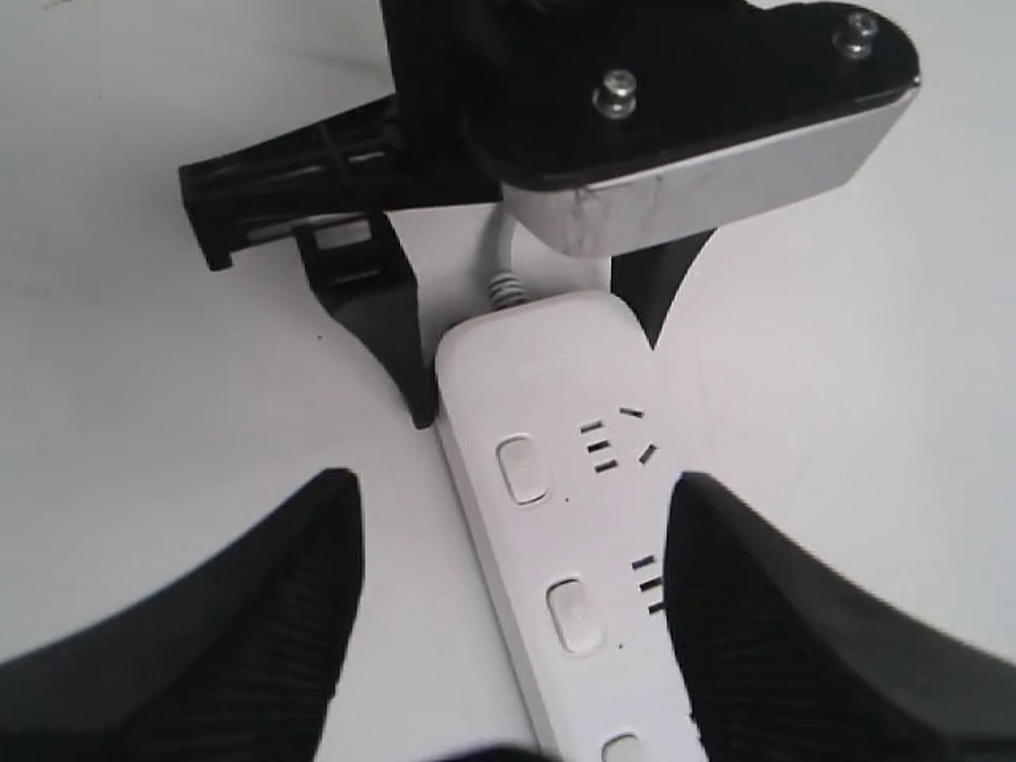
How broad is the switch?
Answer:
1.1 centimeters
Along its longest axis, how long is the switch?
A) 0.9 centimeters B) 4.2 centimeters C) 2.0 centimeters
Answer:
C)
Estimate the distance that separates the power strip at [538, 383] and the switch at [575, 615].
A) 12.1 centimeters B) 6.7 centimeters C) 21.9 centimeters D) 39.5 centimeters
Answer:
B)
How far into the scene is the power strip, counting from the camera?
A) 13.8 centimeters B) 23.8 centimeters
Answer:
B)
